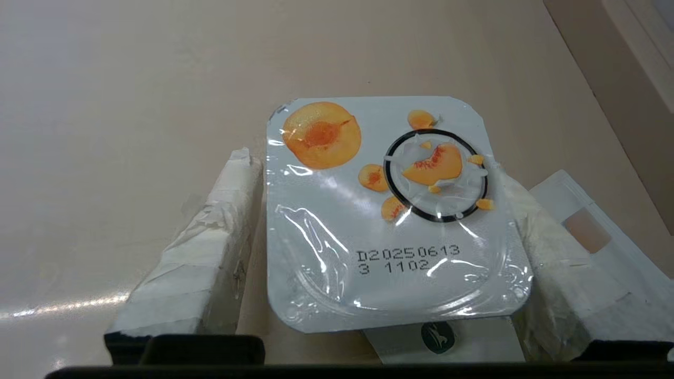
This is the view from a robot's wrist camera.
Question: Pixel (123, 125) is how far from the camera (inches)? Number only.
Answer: 6.5

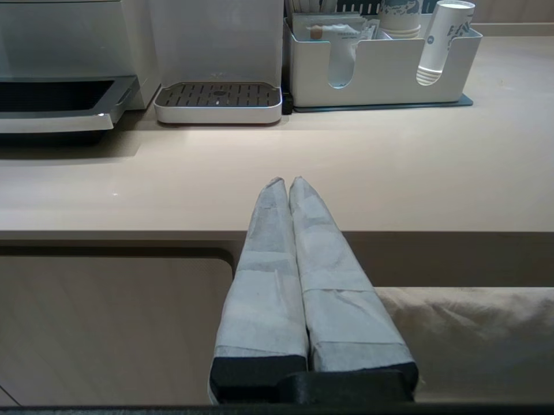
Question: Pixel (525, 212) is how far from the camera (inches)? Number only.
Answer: 16.6

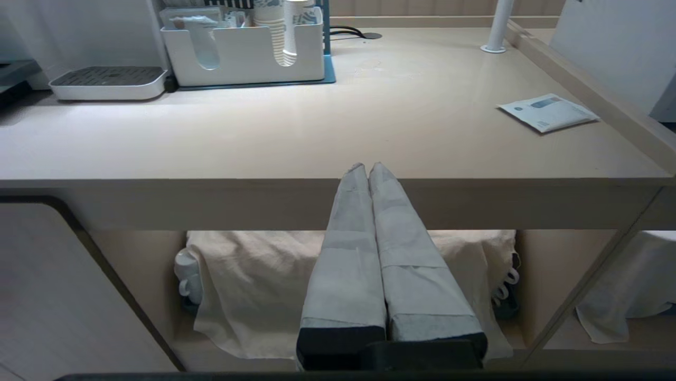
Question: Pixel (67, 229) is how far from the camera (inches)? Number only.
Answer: 19.1

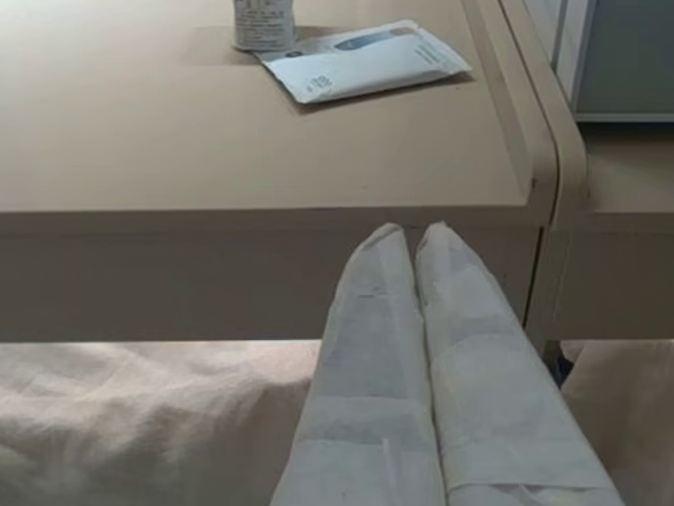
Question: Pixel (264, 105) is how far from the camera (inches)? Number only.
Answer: 21.8

